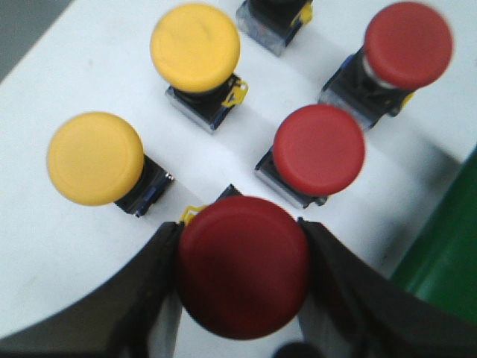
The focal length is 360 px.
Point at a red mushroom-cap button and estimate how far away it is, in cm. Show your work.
Pixel: (408, 37)
Edge pixels: (369, 24), (448, 64)
Size in pixels = √((448 − 369)² + (64 − 24)²) = 89 px
Actual size ≈ 3.8 cm
Depth = focal length × actual size / size in pixels = 360 × 3.8 / 89 = 15.4 cm
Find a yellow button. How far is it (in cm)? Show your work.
Pixel: (95, 151)
Edge pixels: (48, 158), (143, 158)
Size in pixels = 143 − 48 = 95 px
Actual size ≈ 3.8 cm
Depth = focal length × actual size / size in pixels = 360 × 3.8 / 95 = 14.4 cm
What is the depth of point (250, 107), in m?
0.231
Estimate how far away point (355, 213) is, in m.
0.222
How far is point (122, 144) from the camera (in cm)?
14.9
